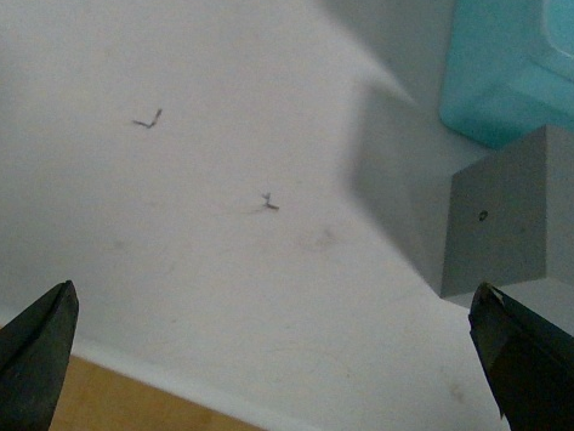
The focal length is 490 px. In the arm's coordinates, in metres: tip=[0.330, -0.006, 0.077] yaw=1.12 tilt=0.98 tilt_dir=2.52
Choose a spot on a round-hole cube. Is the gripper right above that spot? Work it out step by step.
Round-hole cube: pixel (524, 238)
Where the gripper would land: (148, 359)
Offset right in the picture ≈ 0.180 m
Offset up in the picture ≈ 0.058 m
Picture right, in the arm's axes = (cos(yaw), sin(yaw)) = (cos(1.12), sin(1.12)) = (0.436, 0.900)
Picture up, in the arm's axes = (-sin(yaw), cos(yaw)) = (-0.900, 0.436)
Move = offset right × picture right + offset up × picture up = 0.180 × (0.436, 0.900) + 0.058 × (-0.900, 0.436) = (0.026, 0.187) m
New position = tip + move = (0.330, -0.006) + (0.026, 0.187) = (0.356, 0.181) m
Distance to move = √(0.026² + 0.187²) = 0.189 m
Lined up (within 0.02 m)? 0.189 ≥ 0.02, so no
